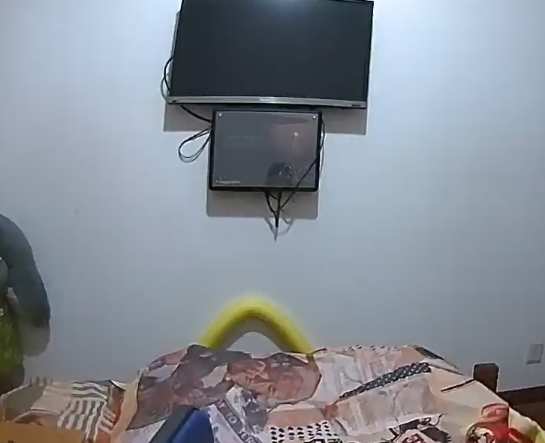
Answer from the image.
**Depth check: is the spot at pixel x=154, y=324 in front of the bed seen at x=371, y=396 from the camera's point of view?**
No.

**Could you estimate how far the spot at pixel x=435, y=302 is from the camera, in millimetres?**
Around 1783 mm.

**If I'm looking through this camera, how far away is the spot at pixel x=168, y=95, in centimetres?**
Around 164.1 cm.

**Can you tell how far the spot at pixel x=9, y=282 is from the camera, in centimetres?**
Around 156.7 cm.

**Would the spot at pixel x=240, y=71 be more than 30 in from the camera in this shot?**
Yes.

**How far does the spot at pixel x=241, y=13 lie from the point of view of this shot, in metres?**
Around 1.621 m.

